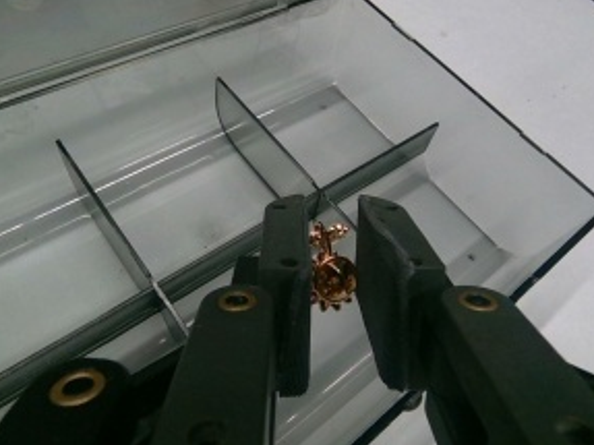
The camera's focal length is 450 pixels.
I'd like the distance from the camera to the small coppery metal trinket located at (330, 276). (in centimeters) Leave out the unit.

10.9

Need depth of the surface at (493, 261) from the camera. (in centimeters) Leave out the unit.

17.1

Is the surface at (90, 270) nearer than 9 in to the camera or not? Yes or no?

yes

